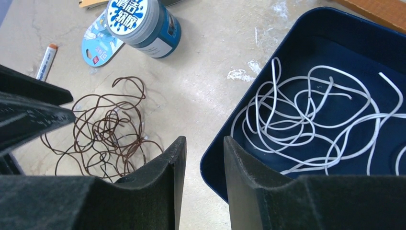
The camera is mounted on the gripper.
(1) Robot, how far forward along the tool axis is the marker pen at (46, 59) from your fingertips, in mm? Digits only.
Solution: 240
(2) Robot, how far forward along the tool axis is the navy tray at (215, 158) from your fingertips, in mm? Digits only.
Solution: 17
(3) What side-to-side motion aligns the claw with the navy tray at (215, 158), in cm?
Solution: right: 1.0
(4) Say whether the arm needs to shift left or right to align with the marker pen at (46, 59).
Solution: left
